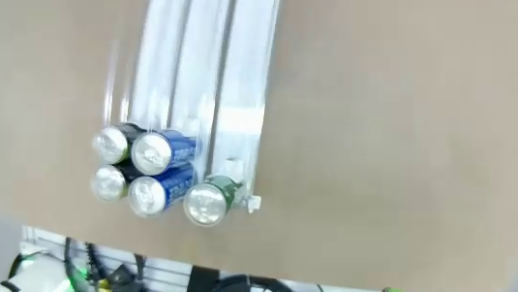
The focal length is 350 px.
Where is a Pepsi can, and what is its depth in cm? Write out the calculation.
Location: (158, 152)
Opposite edges: (162, 132), (166, 170)
Size in pixels = sqrt((166 - 162)**2 + (170 - 132)**2) = 38 px
Actual size ~ 4.6 cm
Depth = focal length * actual size / size in pixels = 350 * 4.6 / 38 = 42.4 cm
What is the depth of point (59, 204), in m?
0.58
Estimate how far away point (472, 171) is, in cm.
52.4
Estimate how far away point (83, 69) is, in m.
0.53
